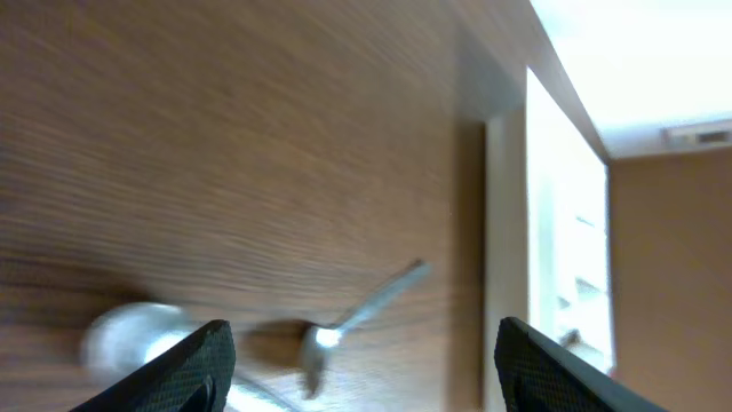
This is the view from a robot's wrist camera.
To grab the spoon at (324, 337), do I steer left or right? left
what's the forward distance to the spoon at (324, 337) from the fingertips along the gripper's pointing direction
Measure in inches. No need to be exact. about 3 inches
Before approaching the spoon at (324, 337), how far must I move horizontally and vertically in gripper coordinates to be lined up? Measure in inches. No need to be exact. left by 1 inch, down by 3 inches
